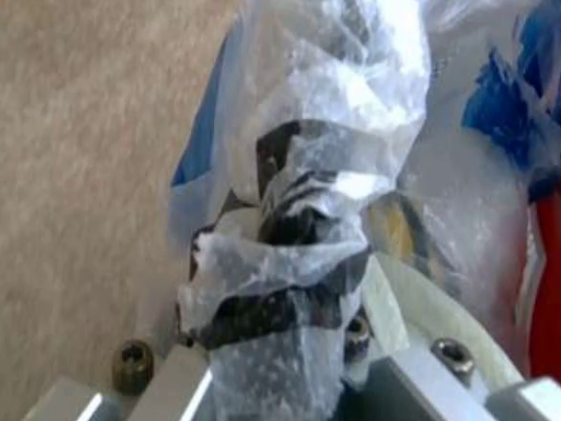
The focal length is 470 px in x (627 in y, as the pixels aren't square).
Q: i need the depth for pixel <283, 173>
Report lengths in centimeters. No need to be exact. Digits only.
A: 10
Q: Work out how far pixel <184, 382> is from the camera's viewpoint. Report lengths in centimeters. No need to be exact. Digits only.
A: 9
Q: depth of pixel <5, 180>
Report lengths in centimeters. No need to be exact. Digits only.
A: 37
